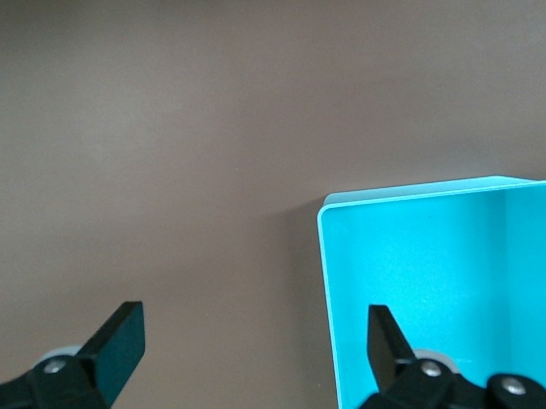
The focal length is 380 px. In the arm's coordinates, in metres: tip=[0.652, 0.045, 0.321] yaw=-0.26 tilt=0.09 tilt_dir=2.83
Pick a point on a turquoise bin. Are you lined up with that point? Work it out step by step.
Turquoise bin: at (464, 256)
Where the gripper would land: (296, 193)
Gap right in the image ~ 0.207 m
Gap up in the image ~ -0.078 m
Image right, in the arm's axes = (cos(yaw), sin(yaw)) = (cos(-0.26), sin(-0.26)) = (0.966, -0.257)
Image up, in the arm's axes = (-sin(yaw), cos(yaw)) = (0.257, 0.966)
Move = gap right * image right + gap up * image up = 0.207 * (0.966, -0.257) + (-0.078) * (0.257, 0.966) = (0.180, -0.129) m
New position = tip + move = (0.652, 0.045) + (0.180, -0.129) = (0.832, -0.084) m
Distance to move = sqrt(0.180**2 + (-0.129)**2) = 0.221 m
Lined up (within 0.02 m)? 0.221 >= 0.02, so no
